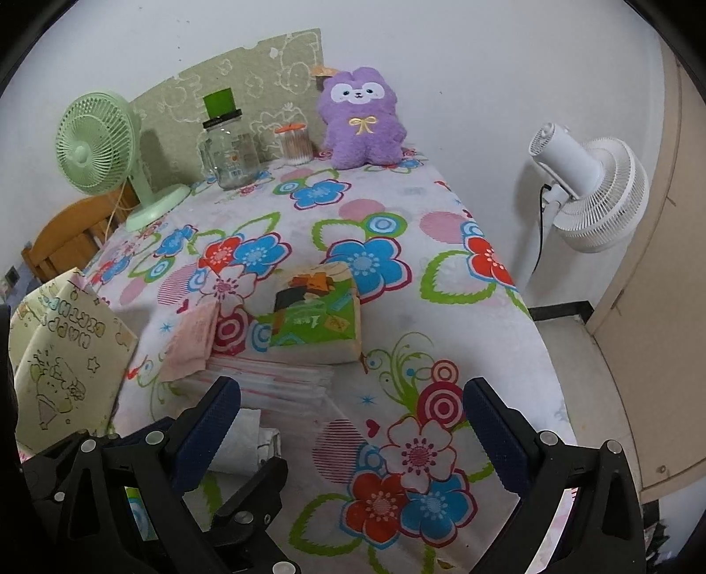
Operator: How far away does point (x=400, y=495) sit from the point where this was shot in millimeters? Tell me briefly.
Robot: That's 109 millimeters.
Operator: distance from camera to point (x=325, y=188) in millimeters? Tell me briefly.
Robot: 355 millimeters from the camera.
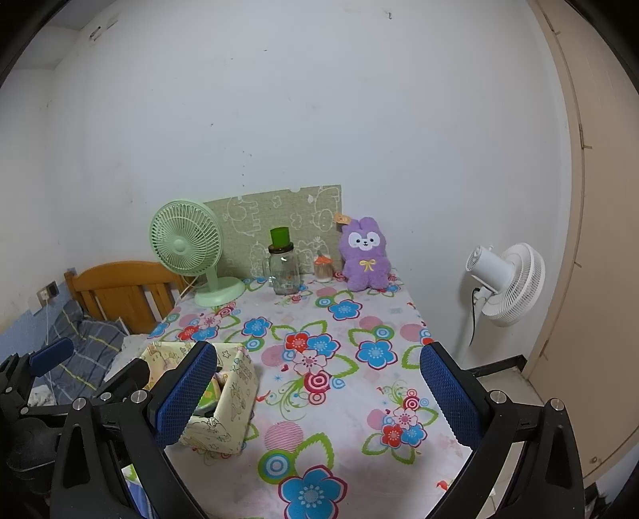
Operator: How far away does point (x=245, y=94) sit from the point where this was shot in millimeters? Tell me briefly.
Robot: That's 588 millimeters.
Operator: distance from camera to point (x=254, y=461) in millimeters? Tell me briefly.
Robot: 259 millimeters from the camera.
